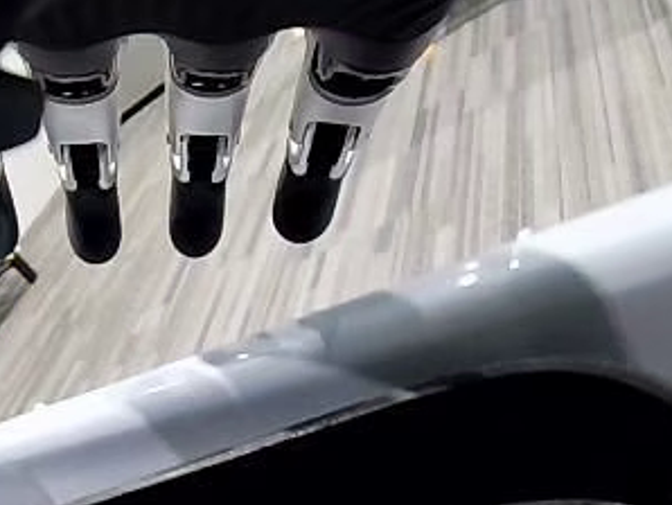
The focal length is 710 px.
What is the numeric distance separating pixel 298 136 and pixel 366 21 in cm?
6.2

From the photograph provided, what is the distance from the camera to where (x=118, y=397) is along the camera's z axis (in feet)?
0.558

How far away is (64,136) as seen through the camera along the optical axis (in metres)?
0.150

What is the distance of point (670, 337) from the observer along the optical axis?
127mm

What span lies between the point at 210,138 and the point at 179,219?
0.025 meters

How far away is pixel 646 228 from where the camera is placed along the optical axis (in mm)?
124

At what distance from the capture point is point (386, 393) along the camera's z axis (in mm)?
137

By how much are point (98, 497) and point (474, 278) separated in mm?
91

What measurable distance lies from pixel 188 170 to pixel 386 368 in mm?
67

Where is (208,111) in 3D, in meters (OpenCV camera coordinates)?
(-0.027, -0.030, 0.154)

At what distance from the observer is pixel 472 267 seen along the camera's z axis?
0.138 m

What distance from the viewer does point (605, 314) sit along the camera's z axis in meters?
0.126

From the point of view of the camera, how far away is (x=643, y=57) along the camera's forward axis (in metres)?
1.103

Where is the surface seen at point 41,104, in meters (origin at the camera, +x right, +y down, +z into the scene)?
(-0.028, -0.014, 0.067)

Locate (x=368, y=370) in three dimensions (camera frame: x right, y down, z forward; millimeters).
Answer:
(6, 23, 140)

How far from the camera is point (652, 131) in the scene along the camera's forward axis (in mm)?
1005
